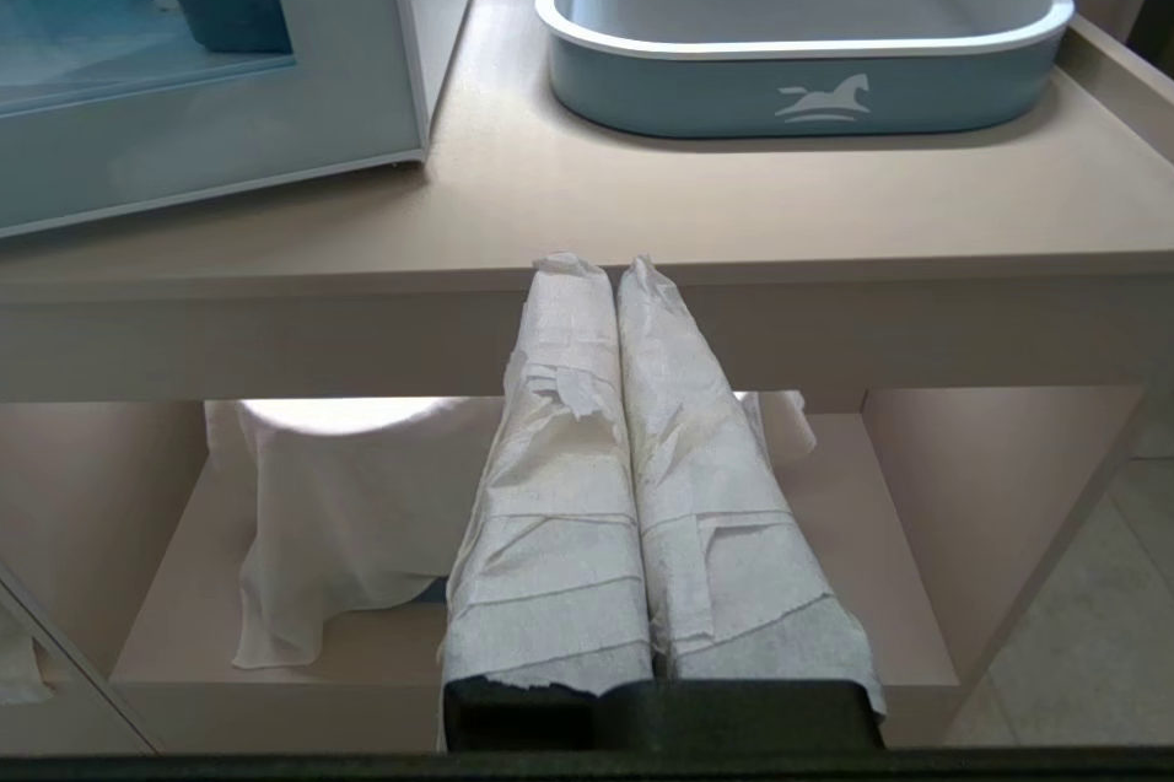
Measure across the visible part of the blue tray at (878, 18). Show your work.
True size ≈ 32.6 cm
Endpoints: (545, 27), (1075, 13)
Apparent size = √((1075 - 545)² + (27 - 13)²) = 530 px
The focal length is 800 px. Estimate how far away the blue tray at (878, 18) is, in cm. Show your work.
Distance from the camera = focal length · true size / apparent size = 800 · 32.6 / 530 = 49.2 cm
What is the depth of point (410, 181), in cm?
48.3
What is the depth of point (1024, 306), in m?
0.430
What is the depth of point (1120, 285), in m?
0.424
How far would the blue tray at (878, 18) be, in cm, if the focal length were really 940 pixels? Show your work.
Distance from the camera = focal length · true size / apparent size = 940 · 32.6 / 530 = 57.8 cm
